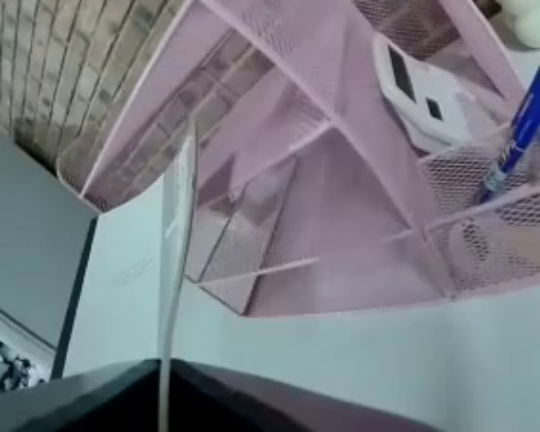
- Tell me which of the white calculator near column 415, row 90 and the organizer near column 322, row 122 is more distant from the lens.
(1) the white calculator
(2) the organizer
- 1
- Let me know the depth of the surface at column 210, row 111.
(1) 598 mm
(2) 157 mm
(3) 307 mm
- 1
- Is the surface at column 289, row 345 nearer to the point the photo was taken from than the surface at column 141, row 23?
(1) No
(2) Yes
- 2
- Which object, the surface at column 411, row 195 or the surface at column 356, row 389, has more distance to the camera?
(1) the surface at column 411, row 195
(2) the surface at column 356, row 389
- 2
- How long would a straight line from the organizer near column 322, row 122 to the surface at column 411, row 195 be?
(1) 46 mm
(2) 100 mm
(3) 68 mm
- 3
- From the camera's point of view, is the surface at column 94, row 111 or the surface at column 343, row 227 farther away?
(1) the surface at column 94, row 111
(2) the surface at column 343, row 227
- 1
